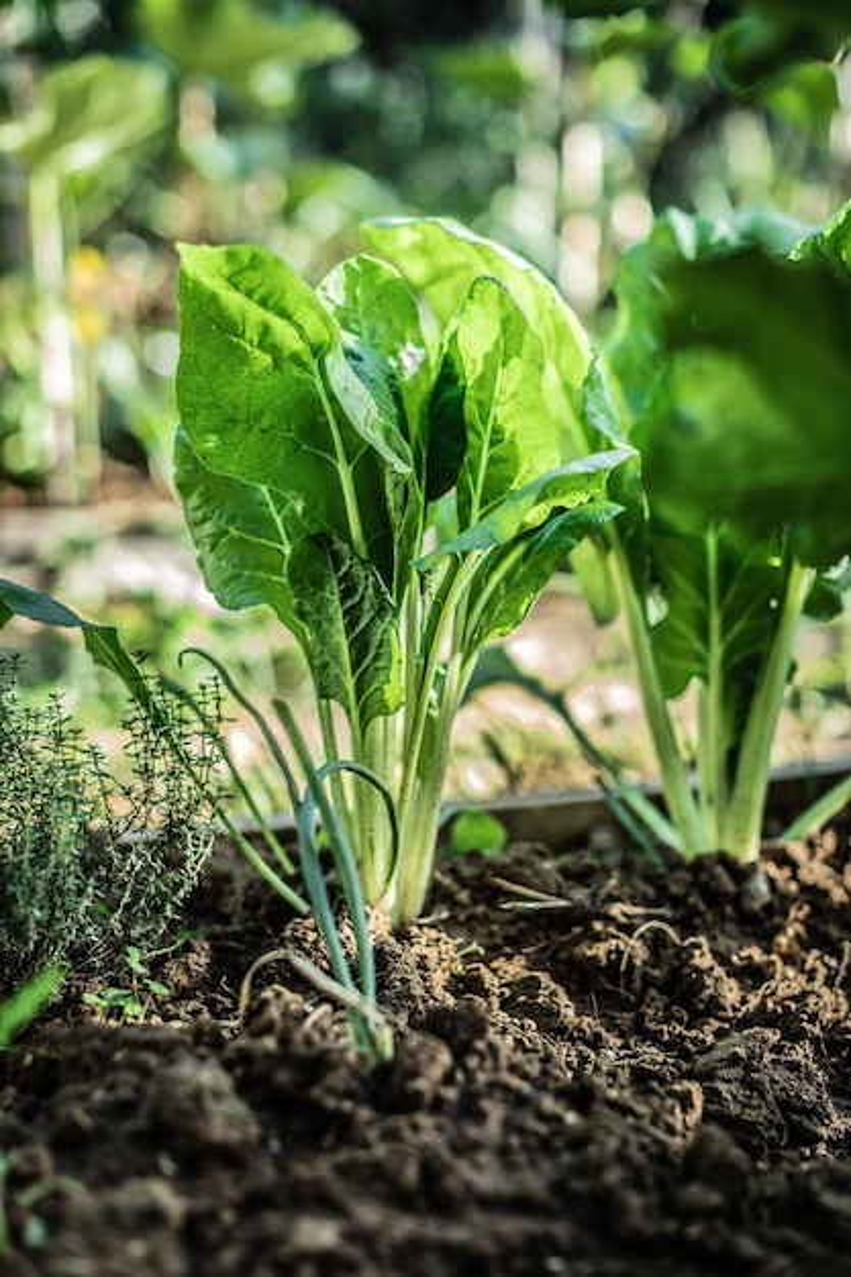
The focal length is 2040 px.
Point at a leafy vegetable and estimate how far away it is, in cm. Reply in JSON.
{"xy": [384, 490], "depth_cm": 93.6}
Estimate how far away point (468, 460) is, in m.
0.95
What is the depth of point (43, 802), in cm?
88.9
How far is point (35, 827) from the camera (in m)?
0.88
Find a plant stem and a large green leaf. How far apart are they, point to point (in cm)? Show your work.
Plant stem: at (437, 743), depth ≈ 97.9 cm
Large green leaf: at (280, 394), depth ≈ 90.5 cm
Gap across the image ≈ 17.4 cm
Depth gap = 97.9 − 90.5 = 7.4 cm
Distance = √(gap across the image² + depth gap²) = √(17.4² + 7.4²) = 18.9 cm
